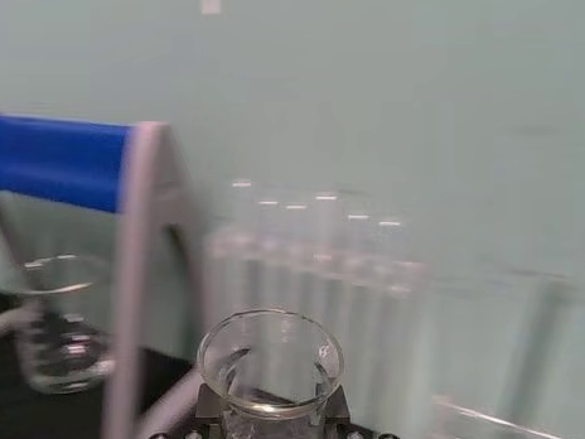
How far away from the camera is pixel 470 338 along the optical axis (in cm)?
39.3

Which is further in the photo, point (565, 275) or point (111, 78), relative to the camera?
point (111, 78)

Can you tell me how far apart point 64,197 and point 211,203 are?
5.20 inches

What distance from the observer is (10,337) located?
561mm

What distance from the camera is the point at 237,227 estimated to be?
0.394 meters

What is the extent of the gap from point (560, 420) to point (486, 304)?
0.337 feet

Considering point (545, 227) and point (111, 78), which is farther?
point (111, 78)

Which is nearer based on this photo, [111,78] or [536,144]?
[536,144]

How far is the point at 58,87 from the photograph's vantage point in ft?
1.691

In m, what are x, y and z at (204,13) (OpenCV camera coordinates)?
(-0.074, -0.172, 0.417)

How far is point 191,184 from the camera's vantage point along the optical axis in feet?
1.553

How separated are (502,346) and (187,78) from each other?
13.40 inches

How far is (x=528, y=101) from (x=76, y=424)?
0.447m

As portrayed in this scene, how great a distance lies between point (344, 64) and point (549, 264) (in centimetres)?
20.1

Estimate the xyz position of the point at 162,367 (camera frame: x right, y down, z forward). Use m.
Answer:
(-0.143, 0.163, 0.527)

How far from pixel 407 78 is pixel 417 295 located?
6.53 inches

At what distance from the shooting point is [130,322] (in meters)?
0.365

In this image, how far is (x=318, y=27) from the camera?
37.8 cm

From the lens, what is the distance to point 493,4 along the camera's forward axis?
0.326 m

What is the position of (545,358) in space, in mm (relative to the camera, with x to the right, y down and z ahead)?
(183, 102, 373)

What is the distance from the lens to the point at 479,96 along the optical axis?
1.128ft
